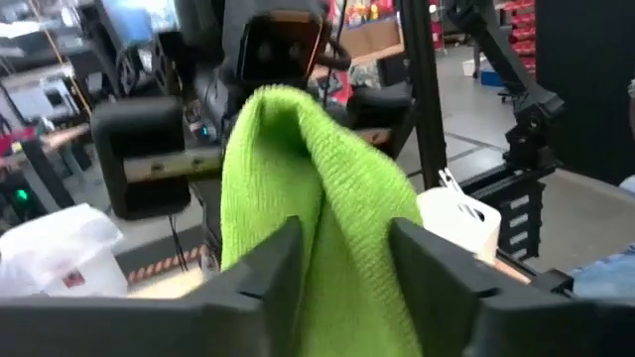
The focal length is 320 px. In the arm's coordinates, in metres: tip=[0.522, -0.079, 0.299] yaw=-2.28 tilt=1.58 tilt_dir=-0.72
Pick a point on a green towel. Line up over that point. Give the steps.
Green towel: at (305, 172)
Spot straight below the gripper: (349, 238)
Gap right in the picture ≈ -0.010 m
Gap up in the picture ≈ 0.010 m
Picture right, in the arm's axes = (cos(yaw), sin(yaw)) = (cos(-2.28), sin(-2.28)) = (-0.651, -0.759)
Picture up, in the arm's axes = (-sin(yaw), cos(yaw)) = (0.759, -0.651)
Move = gap right × picture right + gap up × picture up = -0.010 × (-0.651, -0.759) + 0.010 × (0.759, -0.651) = (0.014, 0.001) m
Target = tip + move = (0.522, -0.079) + (0.014, 0.001) = (0.536, -0.078) m
Length of the move = √(0.014² + 0.001²) = 0.014 m
Lined up before moving (within 0.02 m)? 0.014 < 0.02, so yes
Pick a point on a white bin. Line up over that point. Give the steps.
White bin: at (470, 232)
Spot straight below the gripper: (349, 238)
Gap right in the picture ≈ 0.164 m
Gap up in the picture ≈ 0.343 m
Picture right, in the arm's axes = (cos(yaw), sin(yaw)) = (cos(-2.28), sin(-2.28)) = (-0.651, -0.759)
Picture up, in the arm's axes = (-sin(yaw), cos(yaw)) = (0.759, -0.651)
Move = gap right × picture right + gap up × picture up = 0.164 × (-0.651, -0.759) + 0.343 × (0.759, -0.651) = (0.154, -0.348) m
Target = tip + move = (0.522, -0.079) + (0.154, -0.348) = (0.676, -0.427) m
Length of the move = √(0.154² + (-0.348)²) = 0.381 m
Lined up before moving (within 0.02 m)? 0.381 ≥ 0.02, so no
